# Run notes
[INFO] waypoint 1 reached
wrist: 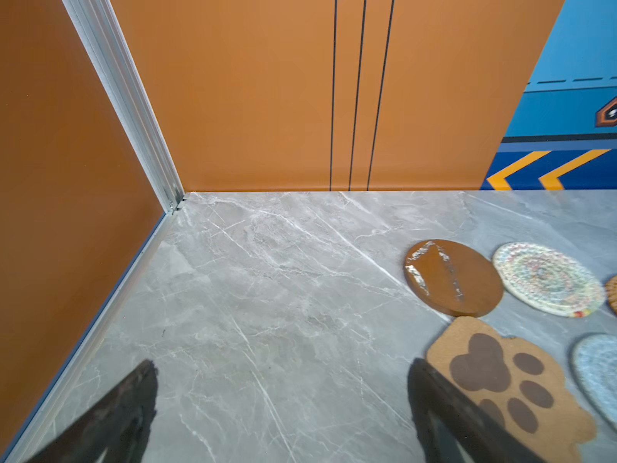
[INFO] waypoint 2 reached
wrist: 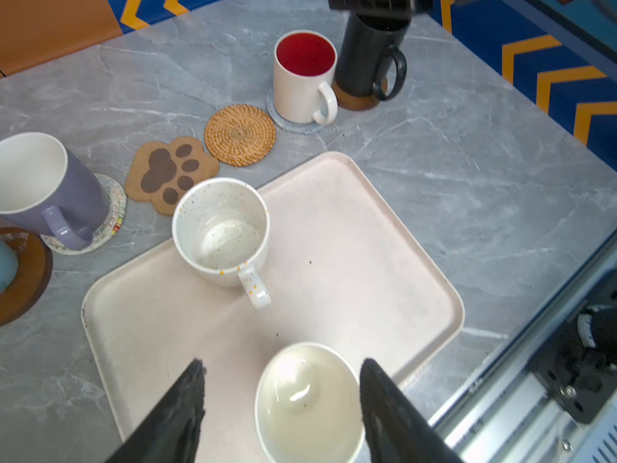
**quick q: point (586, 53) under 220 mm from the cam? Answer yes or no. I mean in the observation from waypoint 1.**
No.

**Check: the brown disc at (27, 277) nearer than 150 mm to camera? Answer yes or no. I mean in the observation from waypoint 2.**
No.

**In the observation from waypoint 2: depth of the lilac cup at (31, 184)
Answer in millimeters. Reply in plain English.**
Around 271 mm.

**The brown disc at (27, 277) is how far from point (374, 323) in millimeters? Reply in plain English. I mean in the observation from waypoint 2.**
About 405 mm.

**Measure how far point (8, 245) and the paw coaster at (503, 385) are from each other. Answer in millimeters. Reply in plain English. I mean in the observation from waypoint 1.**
Close to 529 mm.

